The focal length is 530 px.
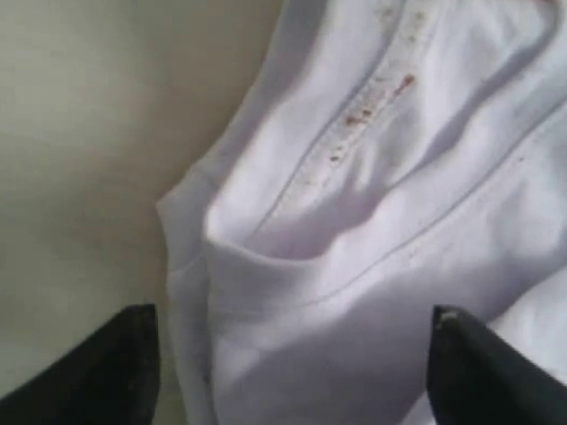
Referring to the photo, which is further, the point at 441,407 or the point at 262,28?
the point at 262,28

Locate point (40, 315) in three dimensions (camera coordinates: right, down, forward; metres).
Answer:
(-0.061, 0.026, 0.138)

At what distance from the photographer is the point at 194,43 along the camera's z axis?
139mm

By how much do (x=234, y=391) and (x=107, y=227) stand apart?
0.055 metres

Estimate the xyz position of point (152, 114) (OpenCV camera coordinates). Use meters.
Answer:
(-0.034, -0.025, 0.138)

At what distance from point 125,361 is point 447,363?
0.203ft

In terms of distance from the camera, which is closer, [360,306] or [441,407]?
[441,407]

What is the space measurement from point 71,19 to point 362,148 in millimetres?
78

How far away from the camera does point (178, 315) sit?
145mm

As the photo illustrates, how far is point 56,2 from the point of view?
12.9 centimetres

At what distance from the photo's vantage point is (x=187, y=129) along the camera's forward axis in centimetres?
14.1

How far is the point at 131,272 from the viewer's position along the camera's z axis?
0.467 feet

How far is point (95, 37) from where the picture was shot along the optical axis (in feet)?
0.434

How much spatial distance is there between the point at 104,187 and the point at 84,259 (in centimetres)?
1.9

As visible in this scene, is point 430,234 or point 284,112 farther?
point 430,234

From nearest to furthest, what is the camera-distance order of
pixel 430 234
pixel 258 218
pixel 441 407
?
pixel 441 407, pixel 258 218, pixel 430 234

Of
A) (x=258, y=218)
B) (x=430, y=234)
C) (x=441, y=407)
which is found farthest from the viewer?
(x=430, y=234)

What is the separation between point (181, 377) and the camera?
0.149 metres

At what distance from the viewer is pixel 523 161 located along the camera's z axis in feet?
0.527

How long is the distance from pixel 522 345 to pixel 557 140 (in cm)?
6.2

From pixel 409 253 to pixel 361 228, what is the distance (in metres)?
0.024

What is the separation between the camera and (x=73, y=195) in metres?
0.136

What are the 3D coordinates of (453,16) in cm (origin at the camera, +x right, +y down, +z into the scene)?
(4.1, -4.7, 12.8)
